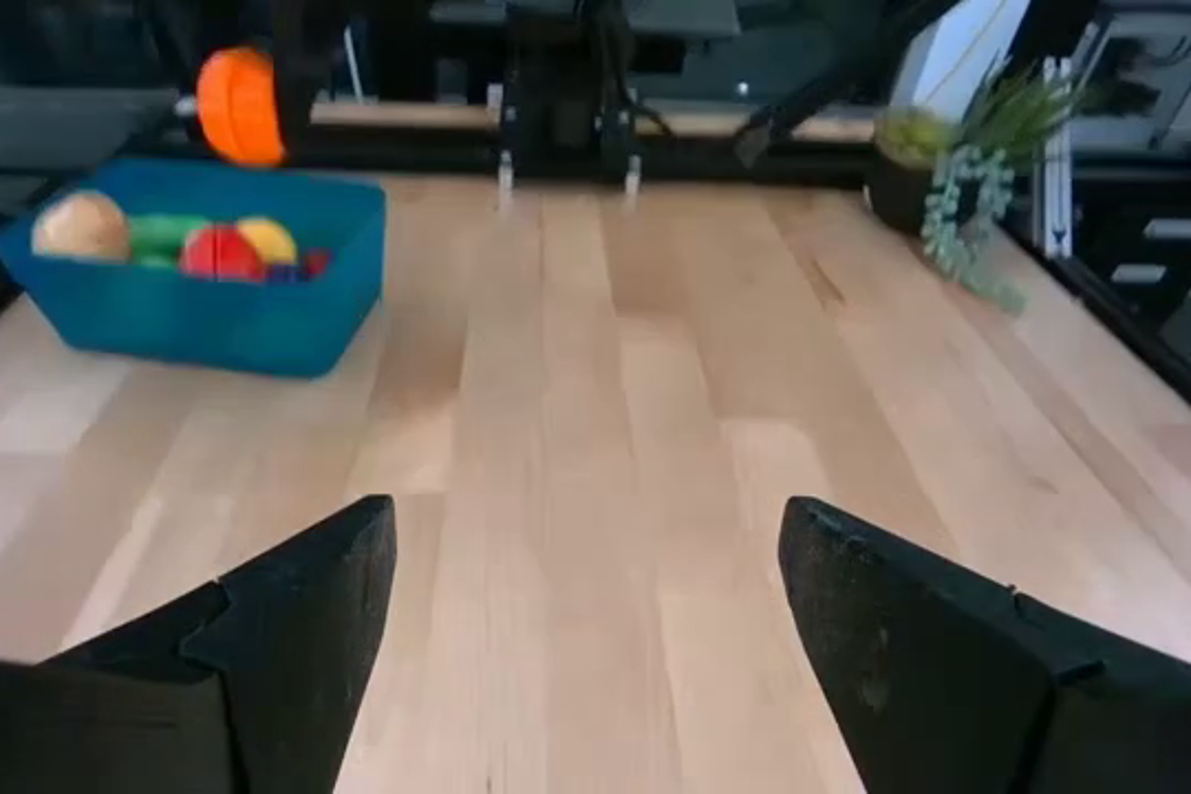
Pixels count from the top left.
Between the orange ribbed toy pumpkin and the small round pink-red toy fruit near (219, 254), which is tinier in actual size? small round pink-red toy fruit
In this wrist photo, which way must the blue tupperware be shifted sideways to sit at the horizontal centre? right
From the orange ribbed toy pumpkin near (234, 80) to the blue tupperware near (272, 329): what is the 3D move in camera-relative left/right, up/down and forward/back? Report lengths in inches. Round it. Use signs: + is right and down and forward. (0, 5, 1)
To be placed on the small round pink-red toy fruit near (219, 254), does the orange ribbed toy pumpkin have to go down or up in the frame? down
